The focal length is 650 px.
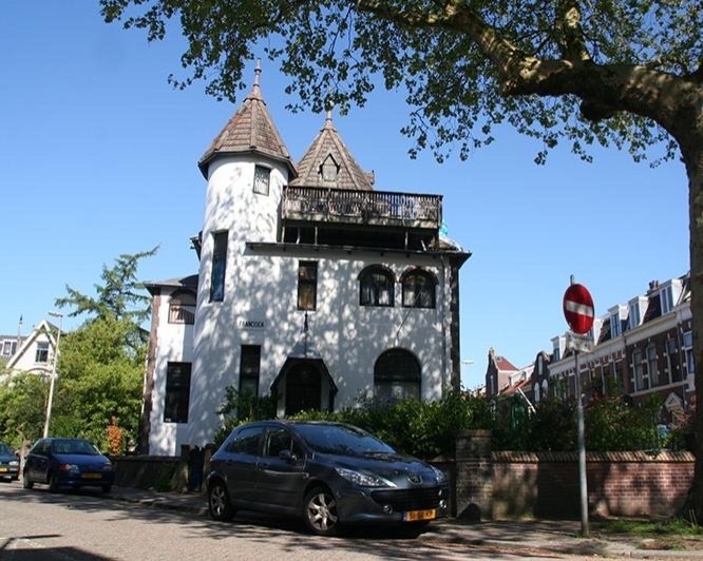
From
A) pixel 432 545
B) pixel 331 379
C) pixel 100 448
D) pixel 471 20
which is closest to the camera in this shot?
pixel 432 545

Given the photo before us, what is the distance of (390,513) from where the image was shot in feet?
27.8

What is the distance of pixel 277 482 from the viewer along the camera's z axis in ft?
31.9

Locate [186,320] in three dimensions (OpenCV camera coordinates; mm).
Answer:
(-6838, 1639, 27078)

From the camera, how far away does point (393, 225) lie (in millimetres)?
24109

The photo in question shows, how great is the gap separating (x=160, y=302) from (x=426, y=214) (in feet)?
37.8

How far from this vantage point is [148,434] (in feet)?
83.1

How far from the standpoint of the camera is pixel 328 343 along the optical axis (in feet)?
77.5

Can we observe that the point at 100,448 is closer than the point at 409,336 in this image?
No

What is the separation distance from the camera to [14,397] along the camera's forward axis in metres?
45.7

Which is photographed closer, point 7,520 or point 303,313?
point 7,520

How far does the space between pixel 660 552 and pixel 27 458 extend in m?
17.7

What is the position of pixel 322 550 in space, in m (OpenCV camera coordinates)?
(-0.33, 3.08, 7.45)

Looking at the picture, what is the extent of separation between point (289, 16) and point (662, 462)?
37.9ft

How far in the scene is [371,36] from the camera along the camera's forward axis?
15.6 metres

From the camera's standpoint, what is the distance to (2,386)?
49.1m

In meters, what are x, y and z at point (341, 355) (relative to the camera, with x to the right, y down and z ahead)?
(-0.36, 2.71, 23.50)

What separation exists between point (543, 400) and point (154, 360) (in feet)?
58.2

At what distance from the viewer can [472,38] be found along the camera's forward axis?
12.2 m

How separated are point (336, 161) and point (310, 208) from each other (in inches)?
207

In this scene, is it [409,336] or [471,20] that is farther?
[409,336]

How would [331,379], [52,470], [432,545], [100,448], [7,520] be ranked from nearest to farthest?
[432,545] < [7,520] < [52,470] < [331,379] < [100,448]

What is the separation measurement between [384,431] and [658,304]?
34.0 m
